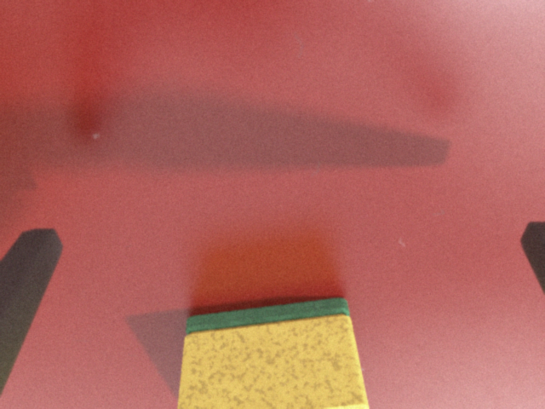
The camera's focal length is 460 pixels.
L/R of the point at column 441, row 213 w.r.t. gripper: right
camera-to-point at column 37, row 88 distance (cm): 9.9
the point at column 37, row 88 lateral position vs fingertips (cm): 5.5 left
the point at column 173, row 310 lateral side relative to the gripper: left
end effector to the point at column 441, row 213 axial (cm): 2.6
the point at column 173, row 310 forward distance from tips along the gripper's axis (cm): 2.1
